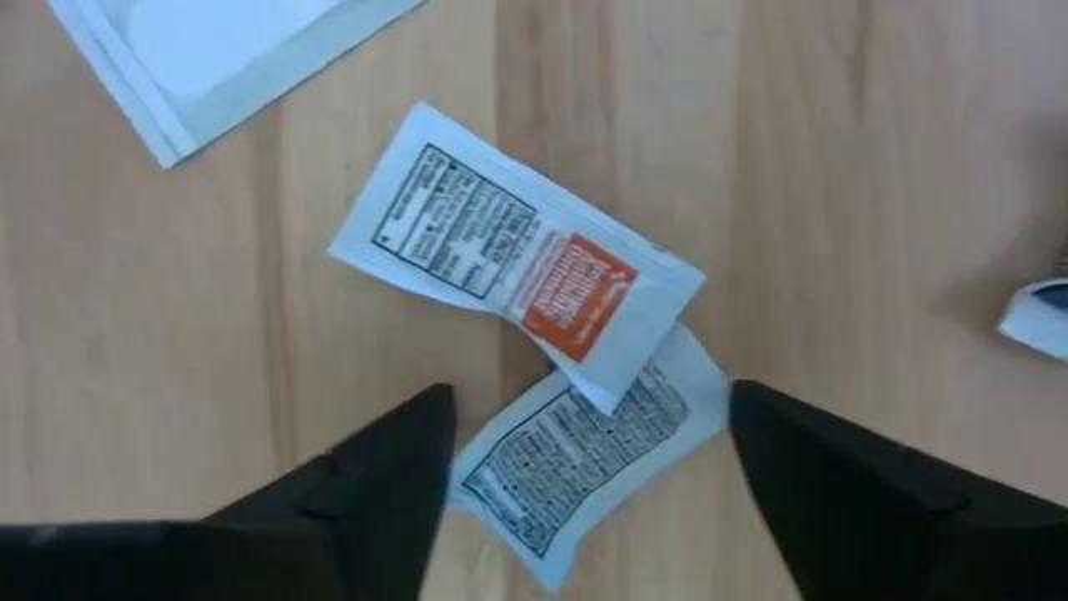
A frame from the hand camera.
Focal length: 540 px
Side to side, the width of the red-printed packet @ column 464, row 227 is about 1.1 in.
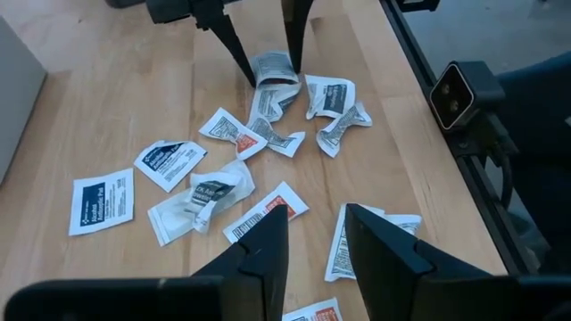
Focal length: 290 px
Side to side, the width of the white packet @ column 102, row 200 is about 2.1 in.
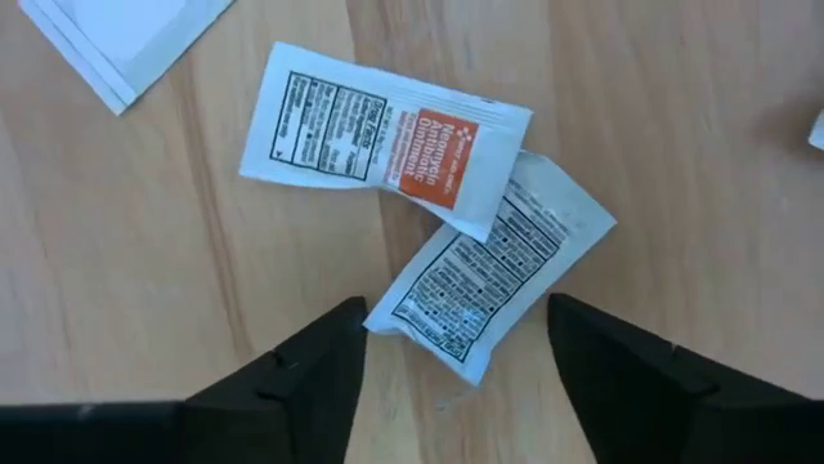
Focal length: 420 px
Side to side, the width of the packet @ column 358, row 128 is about 1.1 in.
